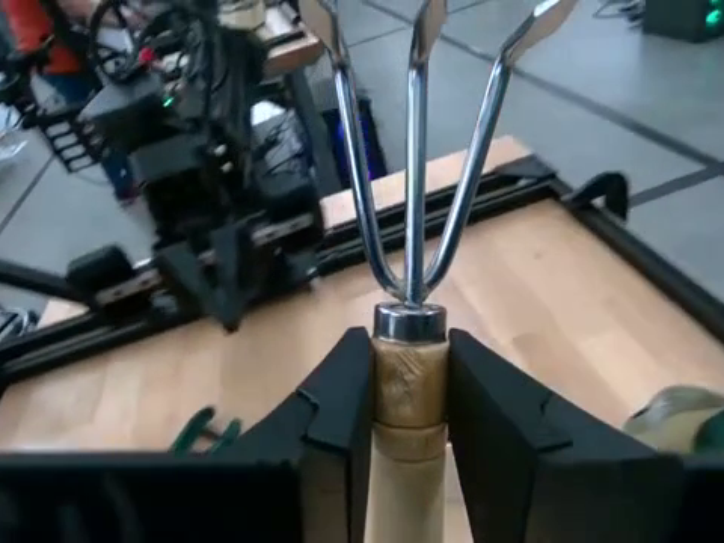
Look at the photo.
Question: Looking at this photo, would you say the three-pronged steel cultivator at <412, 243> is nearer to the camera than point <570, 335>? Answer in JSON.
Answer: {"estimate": true}

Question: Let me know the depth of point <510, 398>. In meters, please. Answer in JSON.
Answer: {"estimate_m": 0.073}

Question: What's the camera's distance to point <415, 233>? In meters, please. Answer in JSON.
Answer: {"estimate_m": 0.102}

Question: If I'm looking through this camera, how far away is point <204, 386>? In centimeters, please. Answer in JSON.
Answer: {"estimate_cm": 50.4}

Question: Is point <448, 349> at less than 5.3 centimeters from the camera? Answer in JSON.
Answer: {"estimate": false}

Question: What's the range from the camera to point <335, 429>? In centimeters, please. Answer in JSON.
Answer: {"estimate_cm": 6.4}

